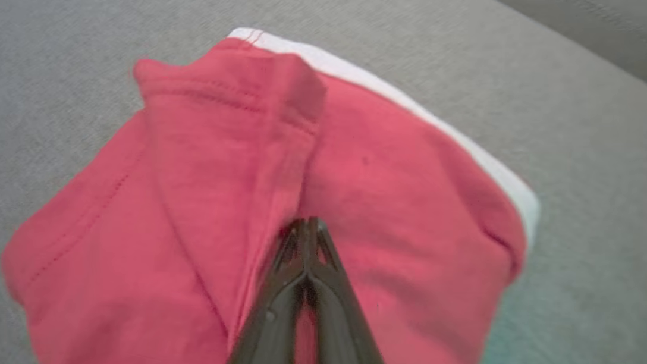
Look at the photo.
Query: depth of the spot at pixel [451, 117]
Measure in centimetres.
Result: It's 19.7 centimetres away.
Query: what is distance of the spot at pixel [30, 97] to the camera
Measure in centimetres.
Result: That's 20.7 centimetres.
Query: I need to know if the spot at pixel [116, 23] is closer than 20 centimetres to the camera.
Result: No.
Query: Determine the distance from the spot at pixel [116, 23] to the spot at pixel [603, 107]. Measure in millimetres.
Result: That's roughly 388 millimetres.
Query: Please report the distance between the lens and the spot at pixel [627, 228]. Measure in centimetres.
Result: 16.0 centimetres, roughly.
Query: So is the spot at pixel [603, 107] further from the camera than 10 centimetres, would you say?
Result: Yes.
